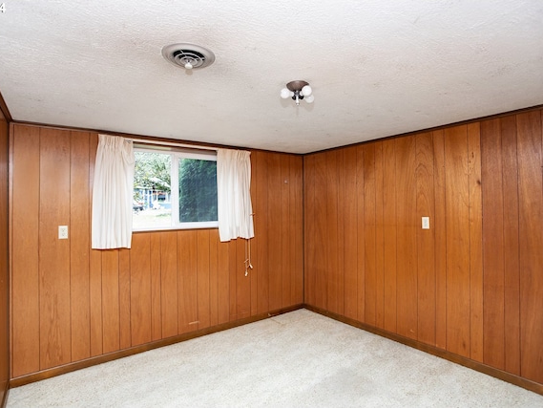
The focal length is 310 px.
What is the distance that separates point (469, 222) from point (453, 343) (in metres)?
1.17

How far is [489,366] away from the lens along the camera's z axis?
2.78m

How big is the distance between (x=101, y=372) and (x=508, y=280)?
367cm

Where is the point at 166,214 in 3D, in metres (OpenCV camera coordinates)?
(-1.18, 0.12, 3.52)

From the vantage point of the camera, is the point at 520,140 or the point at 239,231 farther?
the point at 239,231

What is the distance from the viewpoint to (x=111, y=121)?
278 centimetres

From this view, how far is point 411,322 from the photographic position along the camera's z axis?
3.38 meters

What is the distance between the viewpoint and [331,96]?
7.26 feet

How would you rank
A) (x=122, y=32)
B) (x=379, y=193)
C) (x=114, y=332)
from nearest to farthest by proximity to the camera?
1. (x=122, y=32)
2. (x=114, y=332)
3. (x=379, y=193)

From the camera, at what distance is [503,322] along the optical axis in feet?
8.86

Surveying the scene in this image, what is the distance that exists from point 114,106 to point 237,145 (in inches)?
68.1

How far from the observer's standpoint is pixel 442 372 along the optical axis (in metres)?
2.83

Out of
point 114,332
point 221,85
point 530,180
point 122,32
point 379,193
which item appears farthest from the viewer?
point 379,193

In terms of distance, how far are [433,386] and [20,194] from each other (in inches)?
152

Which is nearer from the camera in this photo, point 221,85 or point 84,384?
point 221,85

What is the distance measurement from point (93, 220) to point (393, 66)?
284cm

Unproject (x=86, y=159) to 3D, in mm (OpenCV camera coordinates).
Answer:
(-1787, -432, 3009)

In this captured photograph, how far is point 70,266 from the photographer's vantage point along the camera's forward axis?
9.52 ft

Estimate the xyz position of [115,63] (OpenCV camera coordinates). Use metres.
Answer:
(-0.83, -0.75, 1.67)

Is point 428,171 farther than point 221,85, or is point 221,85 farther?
point 428,171

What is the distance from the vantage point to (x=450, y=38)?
1.48 m

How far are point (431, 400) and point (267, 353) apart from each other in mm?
1498

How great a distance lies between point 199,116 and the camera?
2656 mm
